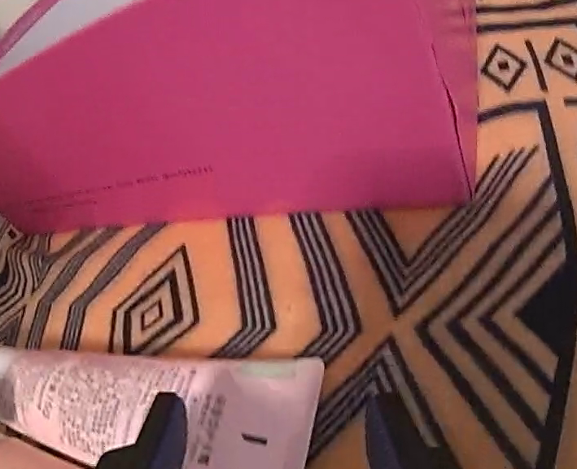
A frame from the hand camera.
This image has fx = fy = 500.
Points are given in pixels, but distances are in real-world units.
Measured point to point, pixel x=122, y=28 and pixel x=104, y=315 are 0.128 m apart.
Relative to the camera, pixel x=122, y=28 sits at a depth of 0.148 m.
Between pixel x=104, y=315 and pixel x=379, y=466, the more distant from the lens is pixel x=104, y=315.
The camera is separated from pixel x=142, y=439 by 0.093 m.
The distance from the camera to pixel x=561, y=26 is 0.219 m.
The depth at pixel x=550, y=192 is 0.158 m.
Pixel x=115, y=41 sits 0.152 m from the camera.
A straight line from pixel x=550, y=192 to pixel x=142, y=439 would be 0.149 m long.
